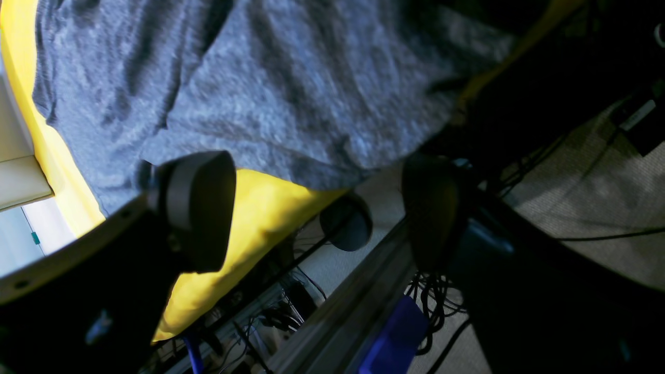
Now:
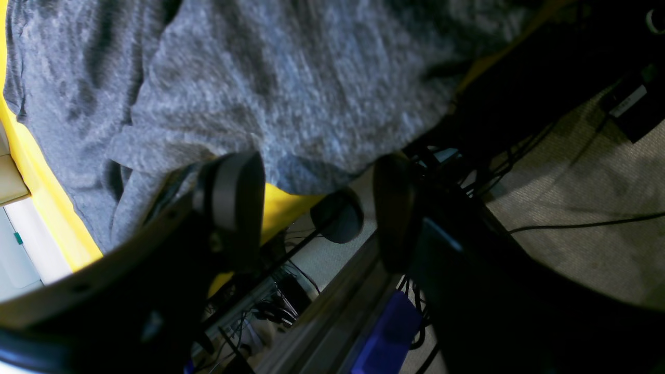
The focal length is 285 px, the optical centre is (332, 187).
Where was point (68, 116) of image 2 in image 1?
[103, 121]
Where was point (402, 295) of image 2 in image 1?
[410, 301]
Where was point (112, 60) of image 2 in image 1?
[149, 71]
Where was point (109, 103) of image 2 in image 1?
[142, 109]
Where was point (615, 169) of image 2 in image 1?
[628, 182]
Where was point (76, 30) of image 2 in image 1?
[114, 42]
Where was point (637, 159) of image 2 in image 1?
[646, 172]
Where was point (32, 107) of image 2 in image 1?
[63, 111]
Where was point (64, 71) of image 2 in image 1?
[101, 79]
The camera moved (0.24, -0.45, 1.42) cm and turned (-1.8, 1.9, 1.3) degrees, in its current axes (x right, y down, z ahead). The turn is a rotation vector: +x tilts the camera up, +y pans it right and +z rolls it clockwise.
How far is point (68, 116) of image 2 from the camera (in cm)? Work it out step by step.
Same point in image 1: (103, 121)
Lens distortion: small
Corrected for the turn = (103, 121) rotated by (1.8, -1.9, -1.3) degrees = (84, 115)
Parallax in x = 84 - 68 = 16 px
Pixels from centre = 84 - 332 = -248 px
Depth = (focal length · move right - pixels from centre · move ahead) / parallax = (285 · 0.24 - (-248) · 1.42) / 16 = (68.4 - (-352.16)) / 16 = 420.56 / 16 = 26.3 cm
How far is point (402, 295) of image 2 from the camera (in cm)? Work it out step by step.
Same point in image 1: (410, 301)
Lens distortion: small
Corrected for the turn = (410, 301) rotated by (1.8, -1.9, -1.3) degrees = (401, 288)
Parallax in y = 288 - 295 = -7 px, too small to triangulate
Depth ≈ 37.6 cm
